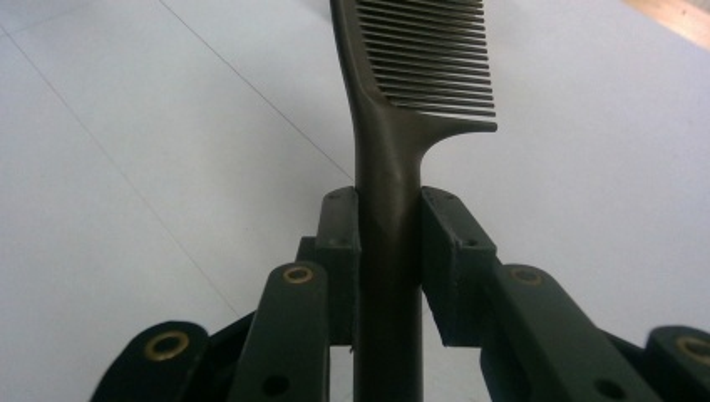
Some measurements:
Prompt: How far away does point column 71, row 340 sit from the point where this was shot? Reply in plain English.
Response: The depth is 161 mm.

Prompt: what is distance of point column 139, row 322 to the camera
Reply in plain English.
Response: About 166 mm from the camera.

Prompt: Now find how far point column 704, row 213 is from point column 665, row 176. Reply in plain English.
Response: Somewhere around 29 mm.

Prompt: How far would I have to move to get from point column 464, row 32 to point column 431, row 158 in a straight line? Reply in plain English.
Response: About 128 mm apart.

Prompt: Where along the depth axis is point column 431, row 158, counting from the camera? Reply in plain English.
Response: Roughly 221 mm from the viewpoint.

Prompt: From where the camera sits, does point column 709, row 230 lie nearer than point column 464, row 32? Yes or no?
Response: No.

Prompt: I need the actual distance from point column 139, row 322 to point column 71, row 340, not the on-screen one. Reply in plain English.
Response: Straight line: 29 mm.

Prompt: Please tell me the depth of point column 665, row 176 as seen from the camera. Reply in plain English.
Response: 231 mm or so.

